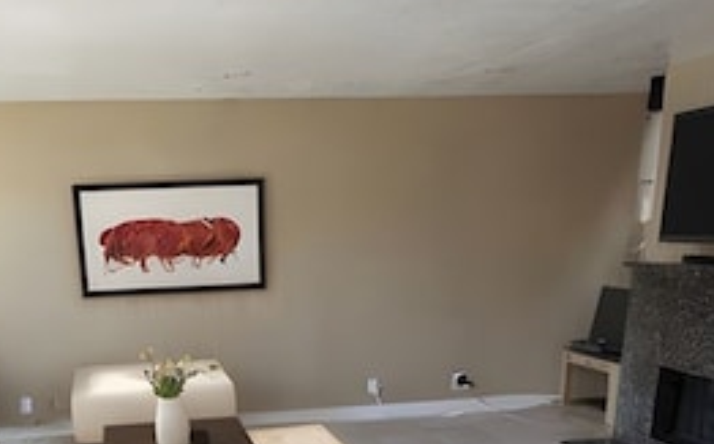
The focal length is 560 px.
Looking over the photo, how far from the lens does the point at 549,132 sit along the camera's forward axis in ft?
17.1

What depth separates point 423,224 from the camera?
4894 millimetres

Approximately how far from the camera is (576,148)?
17.4 feet

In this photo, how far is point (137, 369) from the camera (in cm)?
391

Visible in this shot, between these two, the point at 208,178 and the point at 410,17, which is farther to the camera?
the point at 208,178

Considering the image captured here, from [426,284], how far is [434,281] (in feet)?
0.23

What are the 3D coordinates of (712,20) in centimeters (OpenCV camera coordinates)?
(161, -92, 344)

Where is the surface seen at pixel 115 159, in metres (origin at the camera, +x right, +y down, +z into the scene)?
(-1.88, -0.46, 4.04)

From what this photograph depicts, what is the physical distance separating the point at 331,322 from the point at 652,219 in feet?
7.52

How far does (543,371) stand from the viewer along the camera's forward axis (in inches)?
207

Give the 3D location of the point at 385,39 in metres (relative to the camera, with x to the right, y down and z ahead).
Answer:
(0.06, -0.92, 3.23)

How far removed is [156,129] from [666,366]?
3.80 metres

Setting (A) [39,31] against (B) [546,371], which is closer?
(A) [39,31]

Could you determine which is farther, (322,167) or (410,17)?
(322,167)

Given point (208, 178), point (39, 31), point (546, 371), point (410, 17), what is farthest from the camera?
point (546, 371)

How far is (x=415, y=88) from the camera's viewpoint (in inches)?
178

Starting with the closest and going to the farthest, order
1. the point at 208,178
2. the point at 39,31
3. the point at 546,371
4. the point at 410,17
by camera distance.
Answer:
the point at 39,31, the point at 410,17, the point at 208,178, the point at 546,371

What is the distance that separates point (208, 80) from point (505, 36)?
1.75 m

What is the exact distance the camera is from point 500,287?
16.8 ft

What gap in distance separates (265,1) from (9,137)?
8.22 ft

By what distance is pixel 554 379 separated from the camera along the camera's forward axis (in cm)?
529

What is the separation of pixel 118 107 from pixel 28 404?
7.83ft

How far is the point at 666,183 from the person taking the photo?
4.27m
